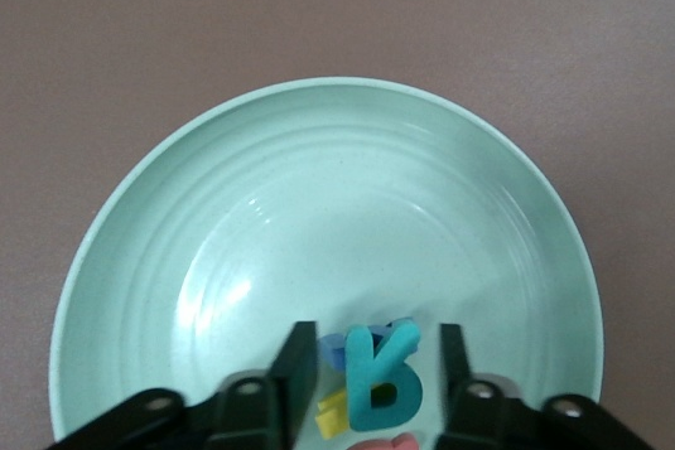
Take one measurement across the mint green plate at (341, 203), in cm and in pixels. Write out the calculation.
Physical size ≈ 19.3 cm
Opposite edges: (68, 277), (592, 277)
Size in the image = 592 − 68 = 524 px
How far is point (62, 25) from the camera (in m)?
0.21
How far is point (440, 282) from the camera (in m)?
0.21
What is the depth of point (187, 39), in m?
0.22
